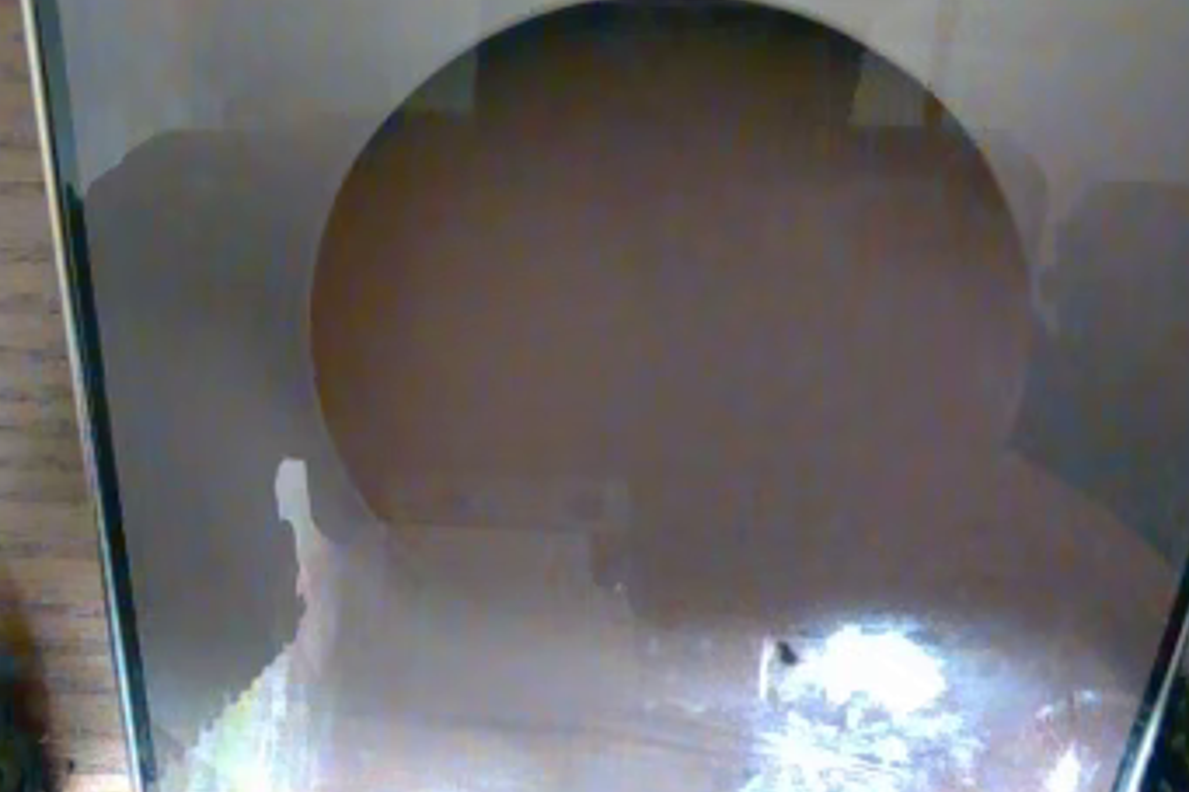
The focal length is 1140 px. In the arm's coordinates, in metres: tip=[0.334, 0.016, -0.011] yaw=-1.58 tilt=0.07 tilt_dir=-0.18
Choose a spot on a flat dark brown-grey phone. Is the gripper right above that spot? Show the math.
Flat dark brown-grey phone: pixel (671, 476)
Spot straight below the gripper: (597, 736)
Gap right in the picture ≈ 0.006 m
Gap up in the picture ≈ 0.028 m
Picture right, in the arm's axes = (cos(yaw), sin(yaw)) = (cos(-1.58), sin(-1.58)) = (-0.009, -1.000)
Picture up, in the arm's axes = (-sin(yaw), cos(yaw)) = (1.000, -0.009)
Move = gap right × picture right + gap up × picture up = 0.006 × (-0.009, -1.000) + 0.028 × (1.000, -0.009) = (0.028, -0.006) m
New position = tip + move = (0.334, 0.016) + (0.028, -0.006) = (0.362, 0.010) m
Length of the move = √(0.028² + (-0.006)²) = 0.029 m
Lined up (within 0.02 m)? 0.029 ≥ 0.02, so no
